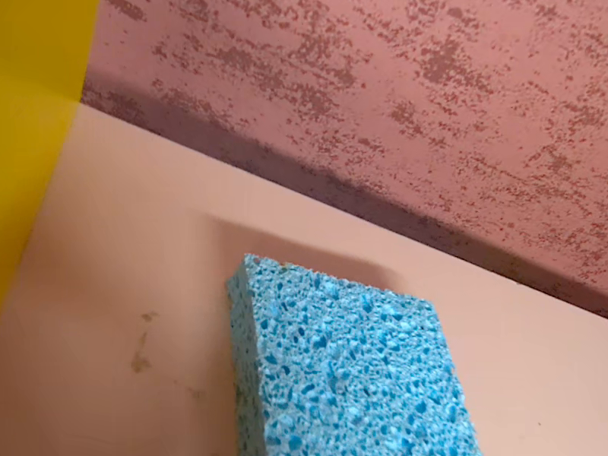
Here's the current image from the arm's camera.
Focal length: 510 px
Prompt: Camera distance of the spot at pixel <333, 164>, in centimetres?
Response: 37.4 cm.

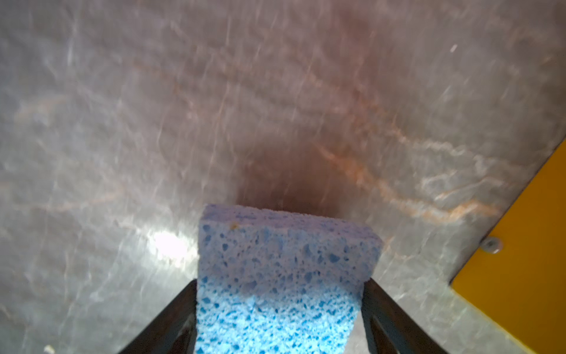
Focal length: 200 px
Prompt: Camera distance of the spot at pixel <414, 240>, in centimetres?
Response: 12.6 cm.

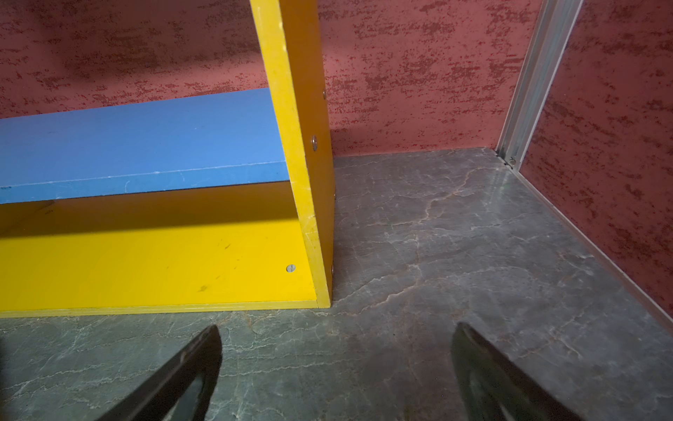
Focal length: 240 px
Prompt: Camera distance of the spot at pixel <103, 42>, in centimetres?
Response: 39.6 cm.

